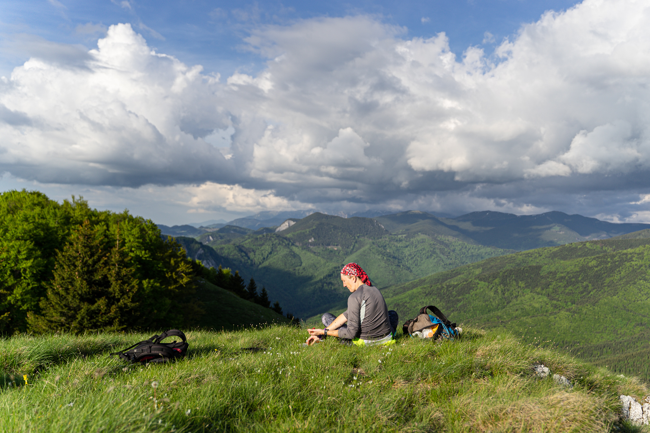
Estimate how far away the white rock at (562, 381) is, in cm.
566.8
